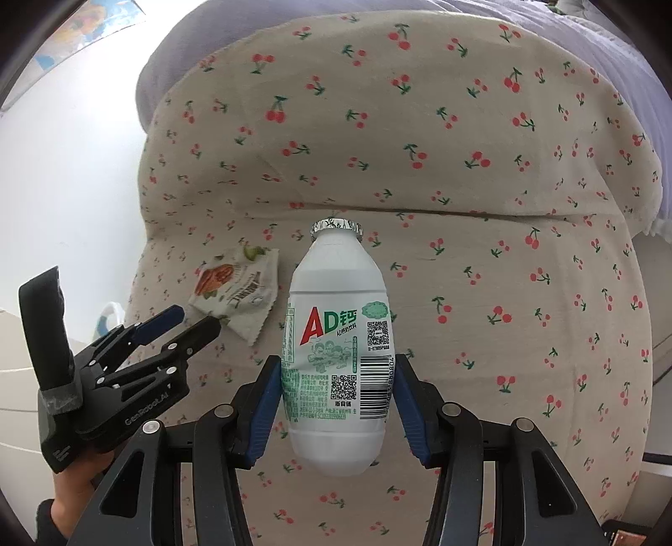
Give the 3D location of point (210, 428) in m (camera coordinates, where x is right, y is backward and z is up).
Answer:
(-0.038, -0.063, -0.040)

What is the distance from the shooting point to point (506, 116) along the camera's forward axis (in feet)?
0.346

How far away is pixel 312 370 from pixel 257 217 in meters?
0.189

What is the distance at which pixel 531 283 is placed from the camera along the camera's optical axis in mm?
147

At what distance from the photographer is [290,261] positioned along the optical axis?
0.211 metres

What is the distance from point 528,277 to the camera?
148 millimetres

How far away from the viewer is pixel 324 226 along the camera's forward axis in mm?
113

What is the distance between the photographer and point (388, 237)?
189 millimetres

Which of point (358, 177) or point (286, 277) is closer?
point (358, 177)

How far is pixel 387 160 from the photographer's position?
144mm

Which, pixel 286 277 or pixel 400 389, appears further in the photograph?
pixel 286 277

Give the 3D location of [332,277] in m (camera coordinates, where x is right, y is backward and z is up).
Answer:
(-0.002, -0.102, 0.007)

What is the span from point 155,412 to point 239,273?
145 millimetres

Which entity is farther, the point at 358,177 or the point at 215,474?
the point at 358,177

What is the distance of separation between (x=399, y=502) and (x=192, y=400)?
0.192m

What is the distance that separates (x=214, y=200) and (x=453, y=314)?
238 millimetres

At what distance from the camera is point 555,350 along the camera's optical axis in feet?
0.418

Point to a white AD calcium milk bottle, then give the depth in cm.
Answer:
[338,345], 9.8 cm
